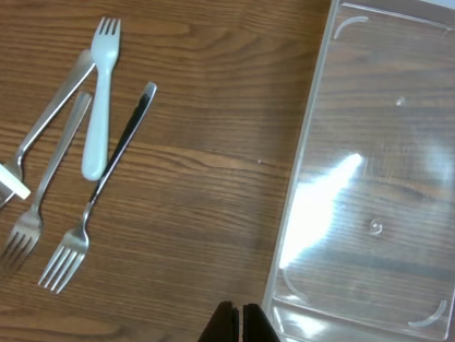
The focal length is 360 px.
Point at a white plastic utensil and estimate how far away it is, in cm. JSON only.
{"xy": [107, 35], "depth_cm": 33.0}
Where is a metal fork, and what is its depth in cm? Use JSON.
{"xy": [71, 250], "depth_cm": 30.9}
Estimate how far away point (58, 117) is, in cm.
32.6
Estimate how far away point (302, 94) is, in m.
0.332
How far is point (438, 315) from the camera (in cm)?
30.5
